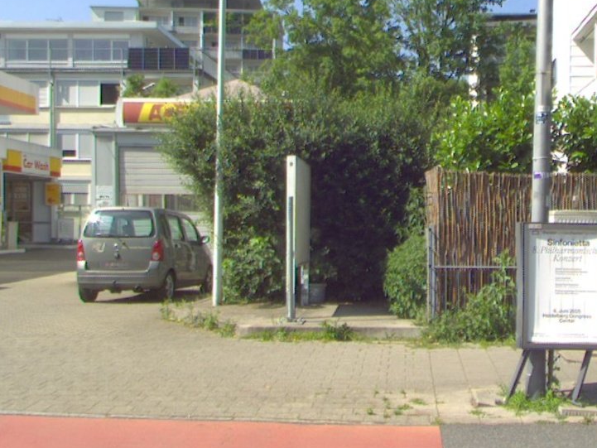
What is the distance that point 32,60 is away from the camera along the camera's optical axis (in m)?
50.0

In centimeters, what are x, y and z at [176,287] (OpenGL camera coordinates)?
(-215, -111, -1509)

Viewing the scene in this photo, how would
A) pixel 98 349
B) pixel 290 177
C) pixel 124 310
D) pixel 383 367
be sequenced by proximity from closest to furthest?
pixel 383 367
pixel 98 349
pixel 290 177
pixel 124 310

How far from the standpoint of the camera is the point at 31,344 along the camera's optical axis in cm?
910

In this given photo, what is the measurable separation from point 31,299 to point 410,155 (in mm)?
7533

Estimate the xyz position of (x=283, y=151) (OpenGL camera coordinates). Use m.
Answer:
(-0.17, 0.95, -11.14)

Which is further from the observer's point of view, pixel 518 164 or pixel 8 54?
pixel 8 54

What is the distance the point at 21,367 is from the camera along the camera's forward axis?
8.01 meters

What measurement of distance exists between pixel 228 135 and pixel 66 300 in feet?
16.7

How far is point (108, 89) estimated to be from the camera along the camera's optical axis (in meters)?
50.7

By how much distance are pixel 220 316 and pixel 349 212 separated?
8.23ft

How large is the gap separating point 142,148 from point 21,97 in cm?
1287

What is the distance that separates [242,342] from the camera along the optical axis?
901 cm

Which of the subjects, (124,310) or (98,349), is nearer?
(98,349)

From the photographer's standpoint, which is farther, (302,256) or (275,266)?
(275,266)

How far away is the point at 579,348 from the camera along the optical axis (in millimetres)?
5851

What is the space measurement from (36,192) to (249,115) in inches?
1146

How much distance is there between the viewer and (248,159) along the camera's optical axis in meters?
11.5

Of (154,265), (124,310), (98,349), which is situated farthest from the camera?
(154,265)

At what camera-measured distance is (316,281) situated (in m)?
11.9

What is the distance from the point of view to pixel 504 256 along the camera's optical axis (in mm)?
8628

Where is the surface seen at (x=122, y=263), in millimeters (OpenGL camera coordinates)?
(-2971, -657, -14378)

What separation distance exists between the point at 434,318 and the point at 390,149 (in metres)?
3.28
